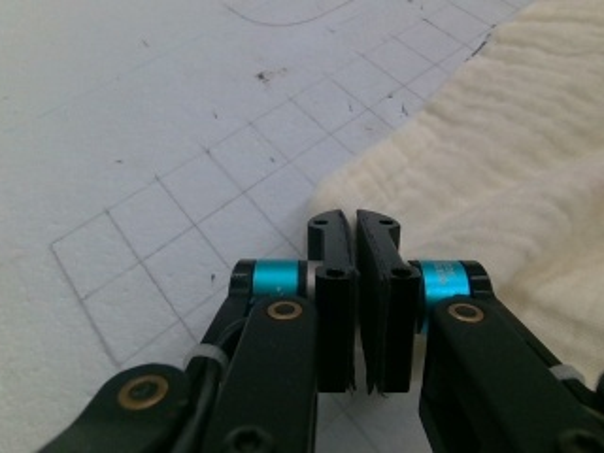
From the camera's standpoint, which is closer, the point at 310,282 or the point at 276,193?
the point at 310,282

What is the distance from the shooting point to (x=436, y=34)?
0.593 feet

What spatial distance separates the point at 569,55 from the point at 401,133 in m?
0.09

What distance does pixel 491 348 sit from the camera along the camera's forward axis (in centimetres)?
6.1

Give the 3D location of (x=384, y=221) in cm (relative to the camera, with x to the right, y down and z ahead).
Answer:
(2.0, -0.1, 10.0)

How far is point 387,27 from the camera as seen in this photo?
0.603 ft

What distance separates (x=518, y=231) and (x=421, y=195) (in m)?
0.03

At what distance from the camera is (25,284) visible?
4.90 inches

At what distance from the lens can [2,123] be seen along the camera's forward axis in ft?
0.52

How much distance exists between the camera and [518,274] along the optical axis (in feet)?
0.34

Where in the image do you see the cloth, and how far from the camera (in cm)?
[569, 142], 14.2 cm

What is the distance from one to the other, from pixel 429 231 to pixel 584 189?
5.0 centimetres

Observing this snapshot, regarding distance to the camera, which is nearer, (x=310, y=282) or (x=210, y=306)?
(x=310, y=282)

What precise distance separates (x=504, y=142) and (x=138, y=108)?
0.453ft

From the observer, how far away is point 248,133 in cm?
15.3

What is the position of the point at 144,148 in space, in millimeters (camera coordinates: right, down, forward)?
(-58, -29, 150)

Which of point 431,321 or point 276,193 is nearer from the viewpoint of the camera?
point 431,321

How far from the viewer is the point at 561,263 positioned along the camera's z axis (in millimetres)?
109
